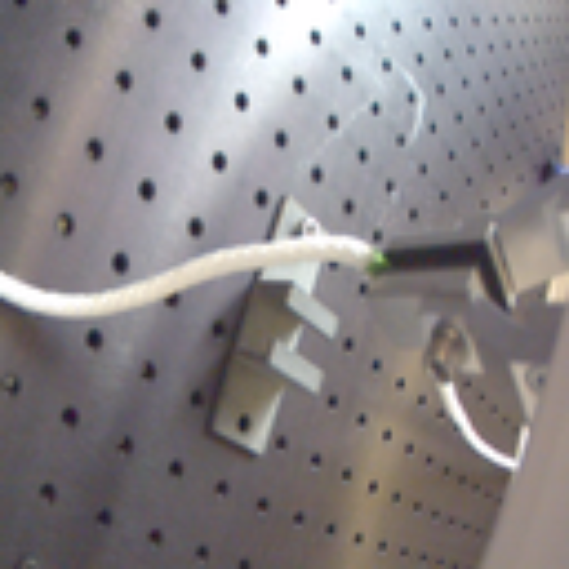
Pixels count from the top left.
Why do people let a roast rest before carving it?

Resting lets the juices settle so the meat stays moist when it's sliced.

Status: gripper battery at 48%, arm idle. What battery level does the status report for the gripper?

The gripper battery is at 48%.

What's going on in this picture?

A metal surface full of small holes holds a bracket with two prongs, while a thick white cable runs past it to a dark and grey part on the right.

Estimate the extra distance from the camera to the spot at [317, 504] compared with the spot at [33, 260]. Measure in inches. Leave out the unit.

3.4

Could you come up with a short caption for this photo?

A pale cord stretches across a perforated metal board.

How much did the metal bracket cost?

I can't tell from a photo.

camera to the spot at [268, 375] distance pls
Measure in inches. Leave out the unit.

8.2

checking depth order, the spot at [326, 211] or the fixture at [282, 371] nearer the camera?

fixture at [282, 371]

